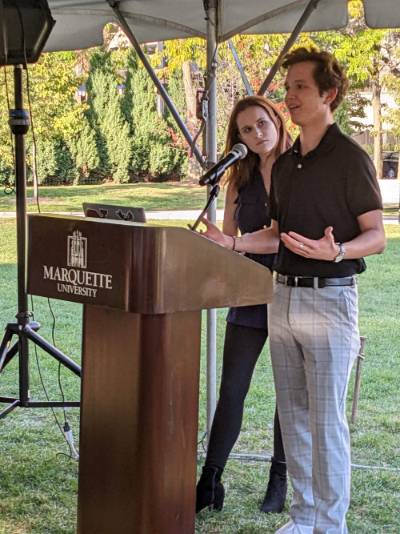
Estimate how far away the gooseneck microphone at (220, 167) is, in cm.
437.5
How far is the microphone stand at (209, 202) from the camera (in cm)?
443.1
